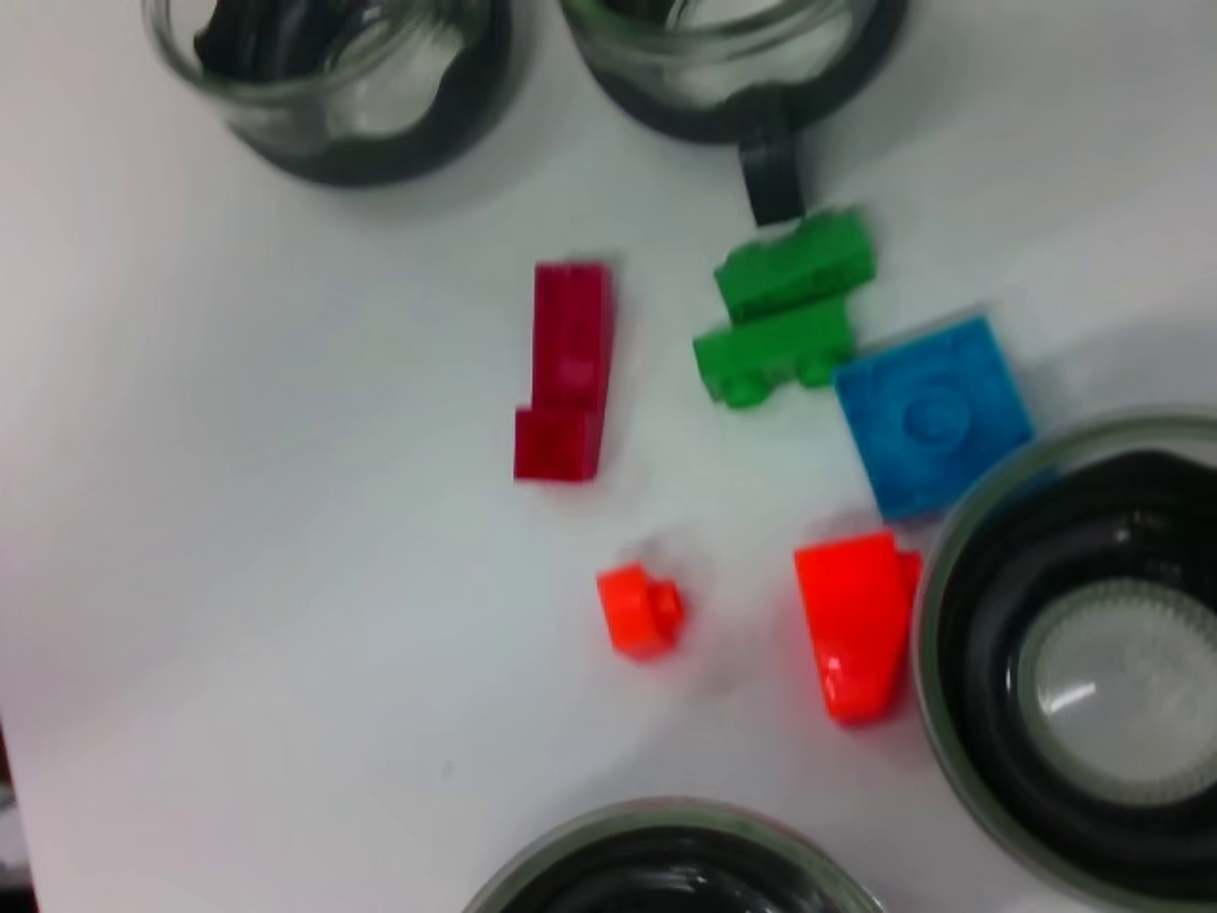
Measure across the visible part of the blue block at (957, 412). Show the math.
Actual size: about 3.3 cm
Edges: (858, 449), (1017, 391)
Size in pixels = sqrt((1017 - 858)^2 + (449 - 391)^2) = 169 px
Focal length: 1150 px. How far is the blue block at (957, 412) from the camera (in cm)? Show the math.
Distance = focal length * actual size / size in pixels = 1150 * 3.3 / 169 = 22.5 cm
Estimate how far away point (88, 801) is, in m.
0.27
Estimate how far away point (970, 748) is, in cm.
21.2
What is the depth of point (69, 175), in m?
0.32
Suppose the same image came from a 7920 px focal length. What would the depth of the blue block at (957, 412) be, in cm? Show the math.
Distance = focal length * actual size / size in pixels = 7920 * 3.3 / 169 = 154.7 cm
